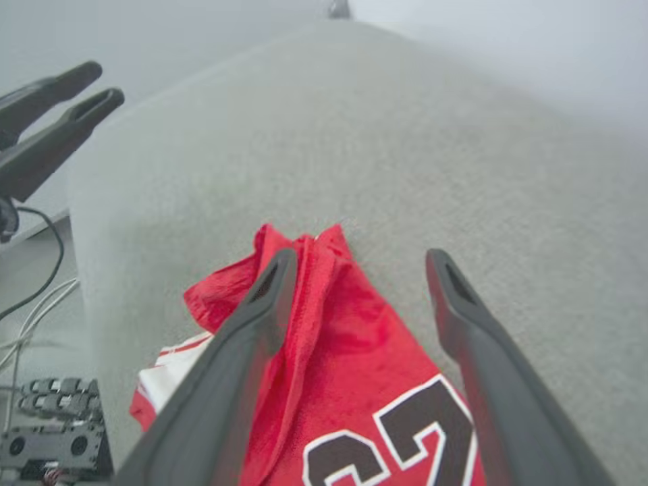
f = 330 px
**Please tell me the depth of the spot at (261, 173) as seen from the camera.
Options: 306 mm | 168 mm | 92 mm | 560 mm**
306 mm

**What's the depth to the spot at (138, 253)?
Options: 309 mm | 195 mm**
309 mm

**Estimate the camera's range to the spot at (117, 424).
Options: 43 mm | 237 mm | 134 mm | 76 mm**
237 mm

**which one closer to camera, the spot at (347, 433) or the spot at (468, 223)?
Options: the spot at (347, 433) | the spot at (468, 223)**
the spot at (347, 433)

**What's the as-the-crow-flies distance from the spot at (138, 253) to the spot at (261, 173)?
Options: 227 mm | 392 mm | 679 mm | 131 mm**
131 mm

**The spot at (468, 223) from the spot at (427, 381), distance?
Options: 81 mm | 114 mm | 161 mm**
114 mm

